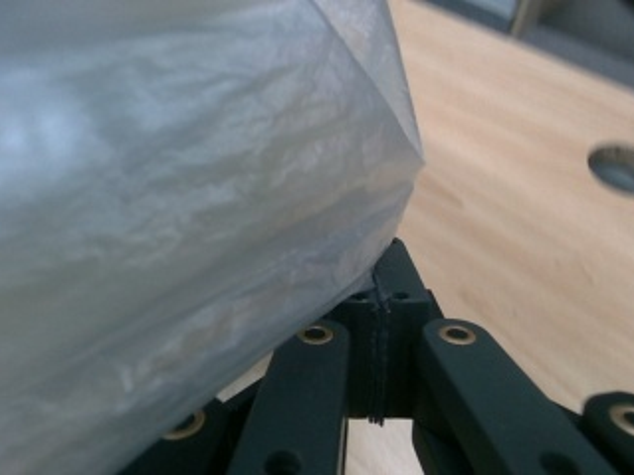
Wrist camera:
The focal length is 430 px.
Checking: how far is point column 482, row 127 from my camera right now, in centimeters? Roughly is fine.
31
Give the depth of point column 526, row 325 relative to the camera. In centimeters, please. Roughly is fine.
23
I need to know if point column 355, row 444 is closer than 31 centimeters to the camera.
Yes.
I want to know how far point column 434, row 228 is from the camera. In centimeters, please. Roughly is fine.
26
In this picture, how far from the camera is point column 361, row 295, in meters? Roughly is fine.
0.09
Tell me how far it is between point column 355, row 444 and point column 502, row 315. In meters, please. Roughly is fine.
0.10
